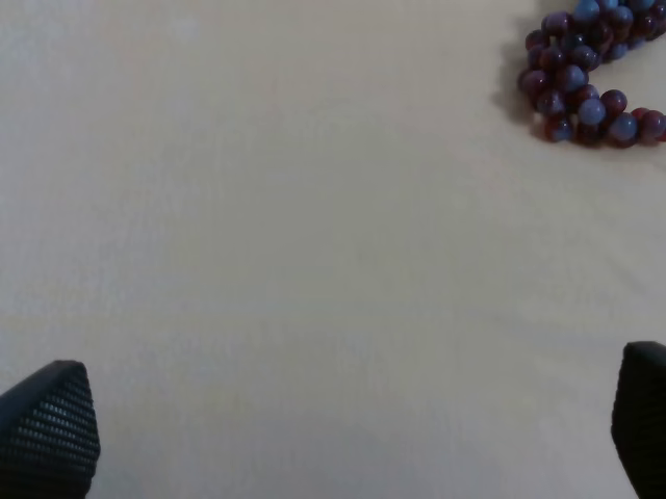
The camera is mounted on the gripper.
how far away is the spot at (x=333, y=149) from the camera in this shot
approximately 47.1 centimetres

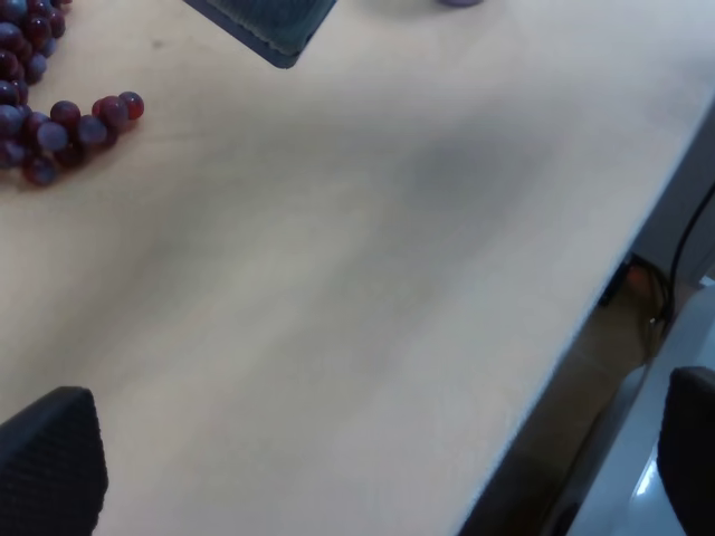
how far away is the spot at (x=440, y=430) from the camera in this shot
approximately 37.5 centimetres

